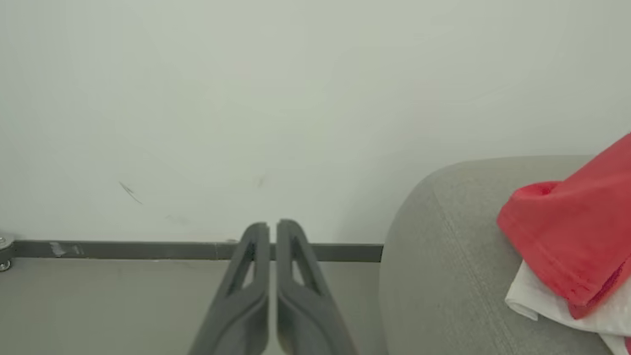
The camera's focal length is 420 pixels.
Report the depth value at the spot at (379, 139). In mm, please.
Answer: about 783 mm
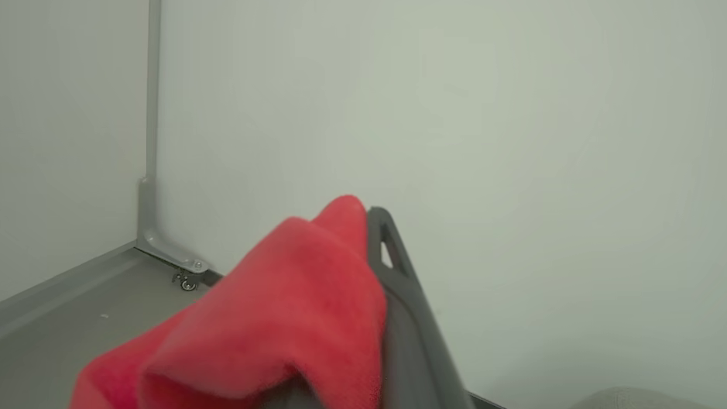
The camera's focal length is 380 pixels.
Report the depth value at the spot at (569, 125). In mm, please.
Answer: about 629 mm
